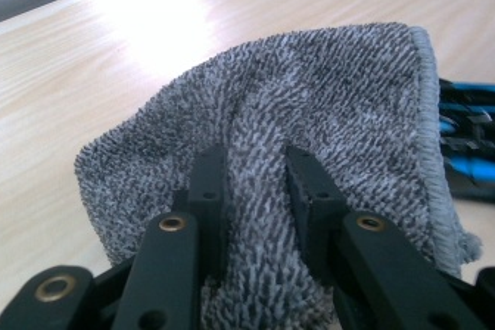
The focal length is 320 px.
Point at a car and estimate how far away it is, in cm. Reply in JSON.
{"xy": [483, 145], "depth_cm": 15.0}
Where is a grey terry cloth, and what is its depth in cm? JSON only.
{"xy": [321, 87], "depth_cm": 9.9}
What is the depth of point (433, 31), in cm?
23.6
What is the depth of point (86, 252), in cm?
16.3
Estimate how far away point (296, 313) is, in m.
0.070
